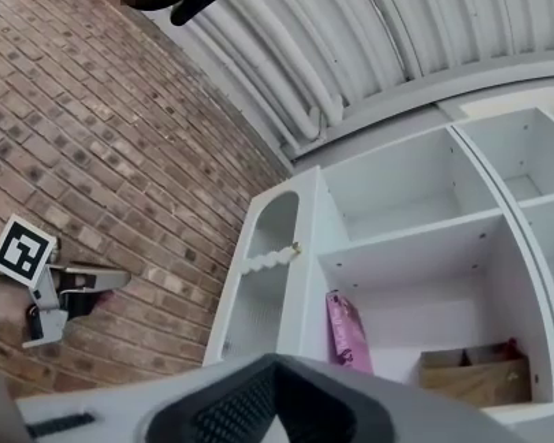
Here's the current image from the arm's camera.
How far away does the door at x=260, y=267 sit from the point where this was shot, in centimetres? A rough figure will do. The door at x=260, y=267 sits 54 cm from the camera.
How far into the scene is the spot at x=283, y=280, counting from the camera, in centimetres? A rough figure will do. From where the picture was taken, the spot at x=283, y=280 is about 58 cm away.
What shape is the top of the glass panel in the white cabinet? Rounded, like an arch
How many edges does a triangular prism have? Nine edges
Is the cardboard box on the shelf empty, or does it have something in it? The cardboard box has something in it.
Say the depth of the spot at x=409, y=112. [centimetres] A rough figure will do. The estimated depth of the spot at x=409, y=112 from the camera is 115 cm.
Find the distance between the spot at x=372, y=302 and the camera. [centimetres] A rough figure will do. The distance between the lens and the spot at x=372, y=302 is 51 cm.
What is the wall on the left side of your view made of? The wall is made of bricks.
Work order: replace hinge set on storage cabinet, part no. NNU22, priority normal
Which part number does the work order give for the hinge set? The work order gives part number NNU22.
